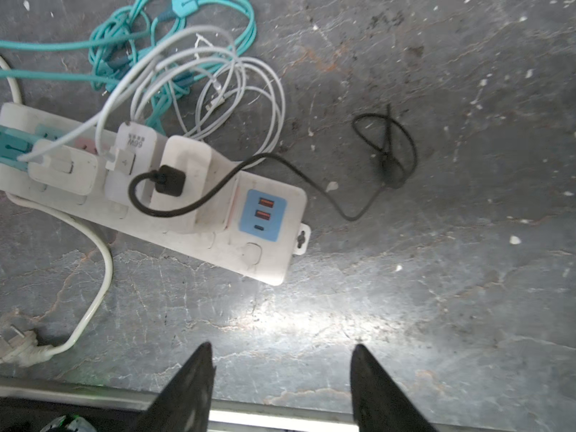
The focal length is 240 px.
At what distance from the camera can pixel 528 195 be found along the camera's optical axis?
0.209 meters

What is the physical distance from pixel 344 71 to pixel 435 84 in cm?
8.1

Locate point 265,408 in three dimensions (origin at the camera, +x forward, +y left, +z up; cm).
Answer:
(22.5, 2.1, -16.8)

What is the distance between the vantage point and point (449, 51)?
21.7 cm

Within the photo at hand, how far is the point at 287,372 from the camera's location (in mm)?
224

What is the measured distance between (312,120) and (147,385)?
0.290 m

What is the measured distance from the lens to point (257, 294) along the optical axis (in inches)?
8.98

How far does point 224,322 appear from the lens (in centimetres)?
23.0

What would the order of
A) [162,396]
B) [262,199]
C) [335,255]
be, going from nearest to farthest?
[162,396], [262,199], [335,255]

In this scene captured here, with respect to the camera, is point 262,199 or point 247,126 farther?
point 247,126

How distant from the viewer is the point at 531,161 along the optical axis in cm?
20.9

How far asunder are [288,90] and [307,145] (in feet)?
0.174

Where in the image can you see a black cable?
[170, 180]

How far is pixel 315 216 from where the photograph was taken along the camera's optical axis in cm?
22.5

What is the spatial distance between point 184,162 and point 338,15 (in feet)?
0.654

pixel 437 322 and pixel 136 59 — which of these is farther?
pixel 136 59

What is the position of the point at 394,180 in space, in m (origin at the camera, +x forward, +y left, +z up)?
(0.219, -0.095, 0.030)

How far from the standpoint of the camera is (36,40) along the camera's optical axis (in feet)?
0.842

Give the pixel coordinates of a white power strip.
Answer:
(192, 239)
